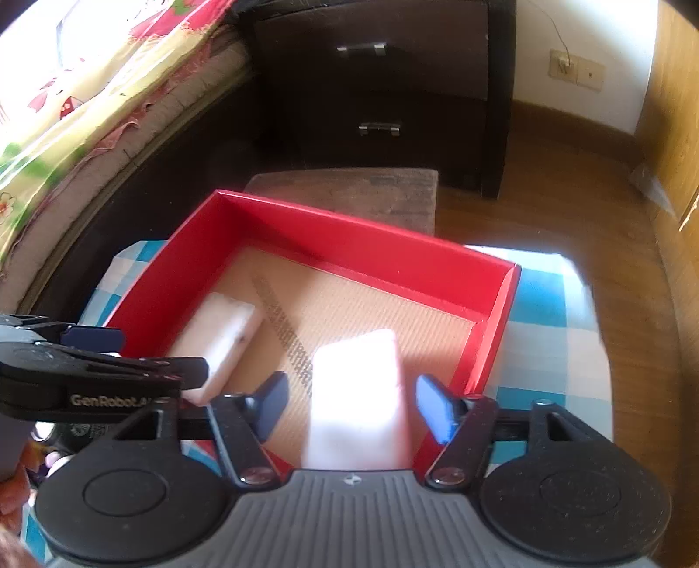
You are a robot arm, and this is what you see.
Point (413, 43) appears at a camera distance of 0.425 meters.
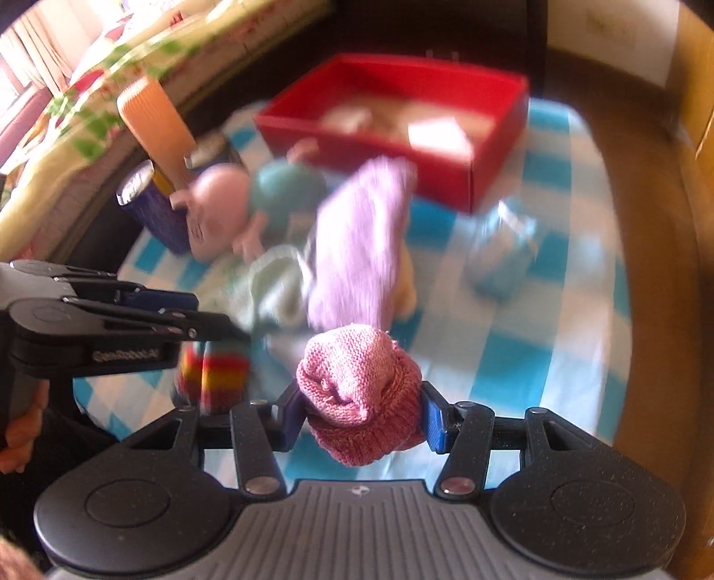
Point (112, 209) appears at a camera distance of 0.417 meters.
